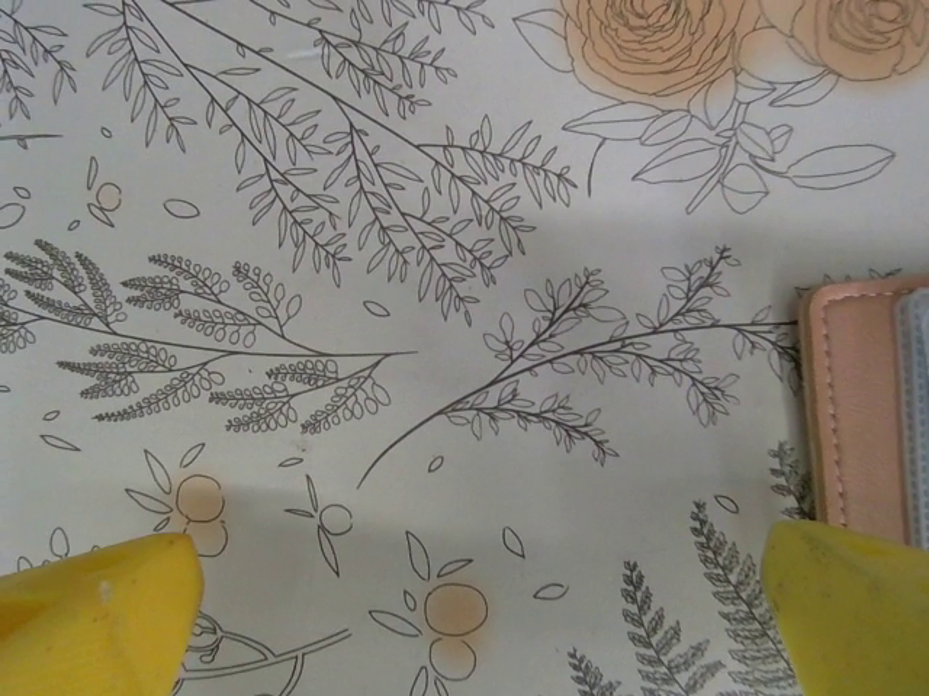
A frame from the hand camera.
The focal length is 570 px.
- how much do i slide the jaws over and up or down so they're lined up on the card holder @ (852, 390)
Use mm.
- right by 70 millimeters, then up by 19 millimeters
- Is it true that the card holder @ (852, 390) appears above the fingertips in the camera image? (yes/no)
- yes
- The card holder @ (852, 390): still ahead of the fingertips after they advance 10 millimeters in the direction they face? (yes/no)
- yes
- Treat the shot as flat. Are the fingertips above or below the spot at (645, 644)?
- above
